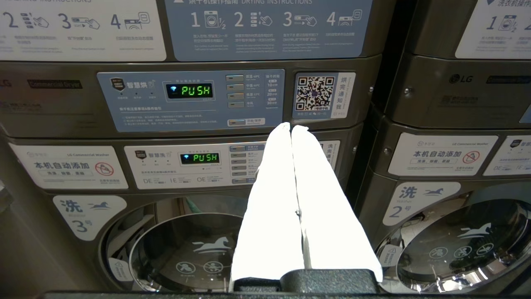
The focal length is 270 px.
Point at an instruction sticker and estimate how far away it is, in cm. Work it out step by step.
Location: (430, 155)
Endpoints: (393, 154), (485, 156)
Apparent span = √((485 - 393)² + (156 - 154)²) = 92 px
Physical span ≈ 19.2 cm
Depth = focal length × physical span / apparent span = 270 × 19.2 / 92 = 56.3 cm
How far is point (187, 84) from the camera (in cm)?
42.3
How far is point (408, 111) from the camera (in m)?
0.51
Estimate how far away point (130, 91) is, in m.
0.42
